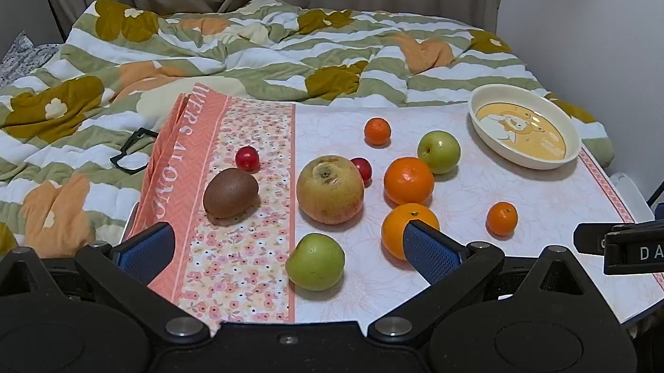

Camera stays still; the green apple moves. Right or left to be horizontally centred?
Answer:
Left.
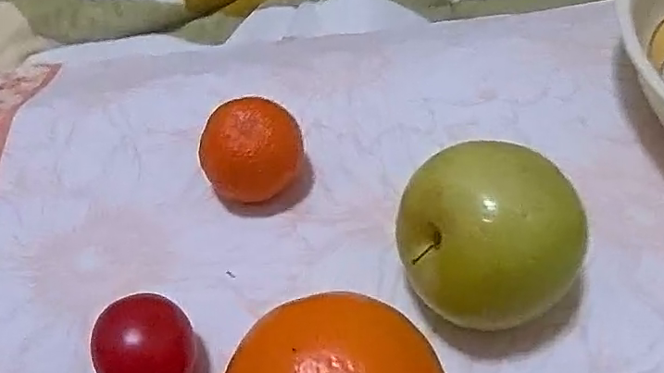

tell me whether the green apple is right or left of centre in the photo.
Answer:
Right.
